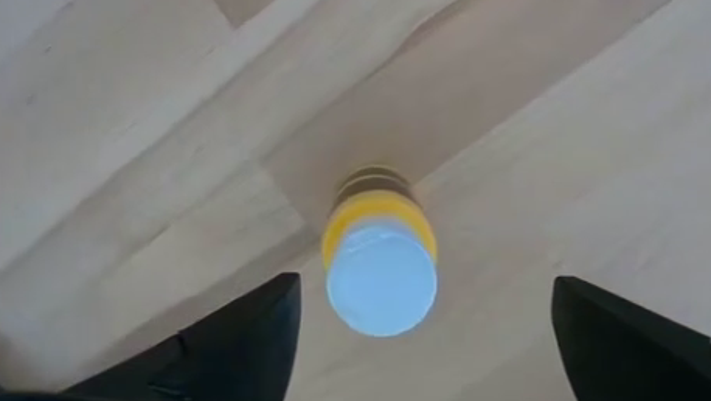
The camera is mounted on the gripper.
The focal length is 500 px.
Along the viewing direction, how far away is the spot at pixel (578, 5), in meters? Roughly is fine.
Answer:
0.20 meters from the camera.
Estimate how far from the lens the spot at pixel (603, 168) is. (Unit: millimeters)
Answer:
About 212 millimeters.
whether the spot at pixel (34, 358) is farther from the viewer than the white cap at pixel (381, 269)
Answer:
Yes
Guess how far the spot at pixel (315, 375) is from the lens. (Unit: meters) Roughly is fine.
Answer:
Maybe 0.23 meters.
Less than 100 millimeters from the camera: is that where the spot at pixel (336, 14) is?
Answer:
No
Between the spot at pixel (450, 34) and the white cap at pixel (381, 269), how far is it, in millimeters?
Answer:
122 millimeters or so.
